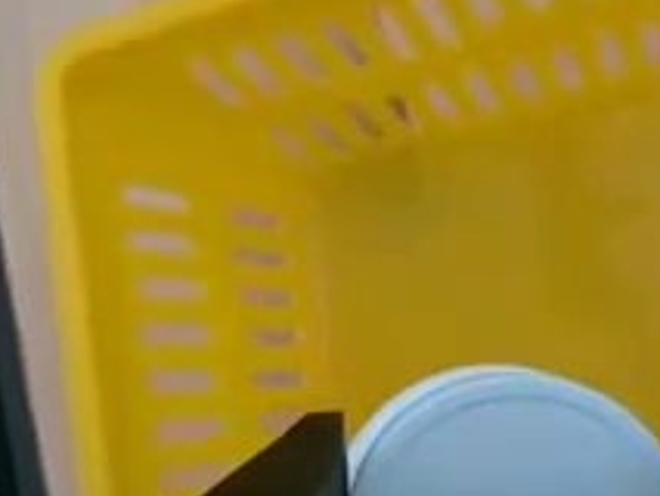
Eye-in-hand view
Could you figure out which of the point at 140,113 and the basket at 342,175 is farther away?

the basket at 342,175

Guess how far the point at 339,196 is from the lens. [meters] No need to be exact.

approx. 0.19 metres

I need to know which of the point at 432,299 and the point at 156,218 is farther from the camera.

the point at 432,299

Along the viewing direction, how far away is the point at 385,478 (meters)? No need to be exact.

approx. 0.09 metres

Depth reading at the point at 54,72 (meters)? No need to be exact.

approx. 0.14 metres

Next, the distance between the basket at 342,175 and the point at 432,299. [meters] No need to be exact.

approx. 0.03 metres

